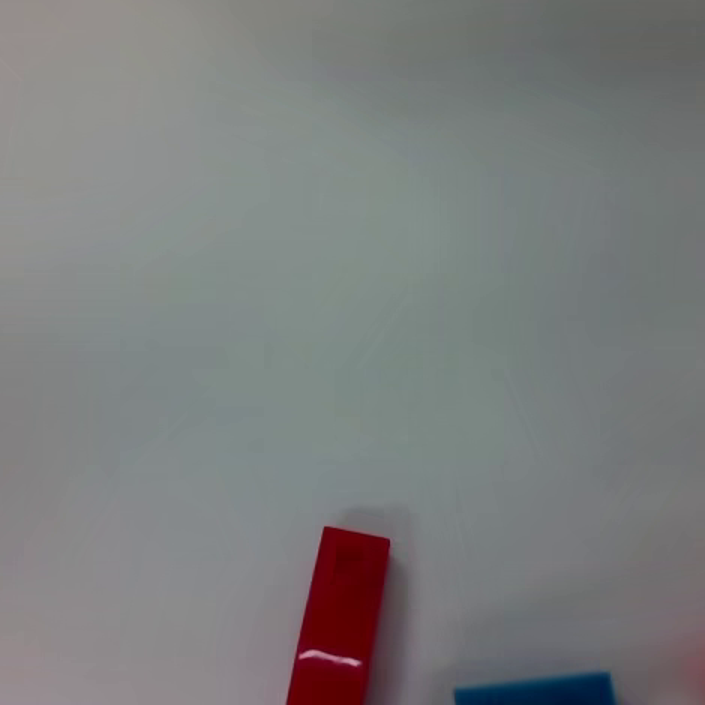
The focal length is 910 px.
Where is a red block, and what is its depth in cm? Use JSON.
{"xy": [330, 671], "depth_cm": 19.3}
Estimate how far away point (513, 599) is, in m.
0.20
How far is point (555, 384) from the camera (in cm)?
21.3
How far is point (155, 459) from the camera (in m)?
0.22
